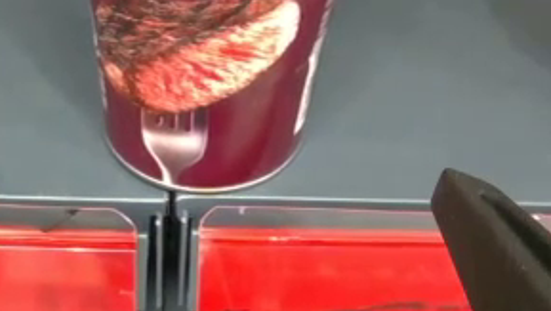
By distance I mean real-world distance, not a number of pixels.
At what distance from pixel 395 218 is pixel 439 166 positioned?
28mm

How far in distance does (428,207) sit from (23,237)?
0.124m

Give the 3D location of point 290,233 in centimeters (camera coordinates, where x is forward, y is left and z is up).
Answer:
(19.1, -0.4, -2.4)

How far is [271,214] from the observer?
191 millimetres

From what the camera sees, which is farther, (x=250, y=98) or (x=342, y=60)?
(x=342, y=60)

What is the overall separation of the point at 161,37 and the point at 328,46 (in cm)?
10.6

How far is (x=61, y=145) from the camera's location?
198 mm

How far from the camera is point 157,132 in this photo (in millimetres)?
178

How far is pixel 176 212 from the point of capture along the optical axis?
0.190 meters

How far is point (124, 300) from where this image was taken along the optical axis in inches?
7.49

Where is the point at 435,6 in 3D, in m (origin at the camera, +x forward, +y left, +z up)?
(0.278, -0.063, 0.060)

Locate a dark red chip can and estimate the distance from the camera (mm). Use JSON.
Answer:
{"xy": [216, 14], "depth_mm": 151}

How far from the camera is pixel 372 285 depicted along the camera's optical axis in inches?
7.80

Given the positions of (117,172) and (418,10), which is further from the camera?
(418,10)

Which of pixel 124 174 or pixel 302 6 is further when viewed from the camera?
pixel 124 174

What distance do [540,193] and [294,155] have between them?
0.250ft

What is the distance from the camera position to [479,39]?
0.871 ft

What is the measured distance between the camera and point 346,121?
8.79 inches
